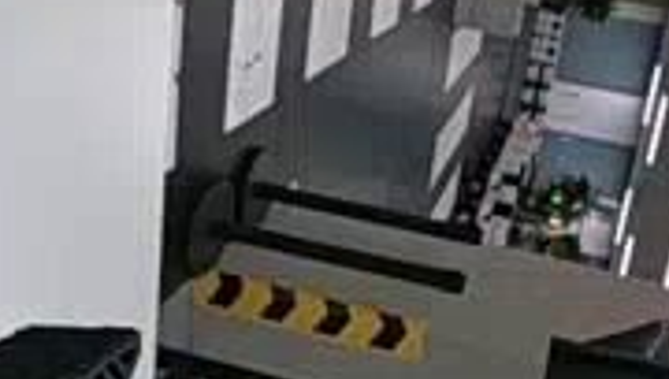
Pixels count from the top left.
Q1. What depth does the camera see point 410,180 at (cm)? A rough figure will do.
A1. 625 cm

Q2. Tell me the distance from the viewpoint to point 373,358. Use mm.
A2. 2699 mm

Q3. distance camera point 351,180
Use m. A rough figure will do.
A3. 4.52 m

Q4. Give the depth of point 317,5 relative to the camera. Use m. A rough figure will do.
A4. 3.34 m

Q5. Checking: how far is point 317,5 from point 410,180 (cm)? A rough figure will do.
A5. 306 cm

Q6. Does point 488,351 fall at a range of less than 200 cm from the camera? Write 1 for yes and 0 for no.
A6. 0

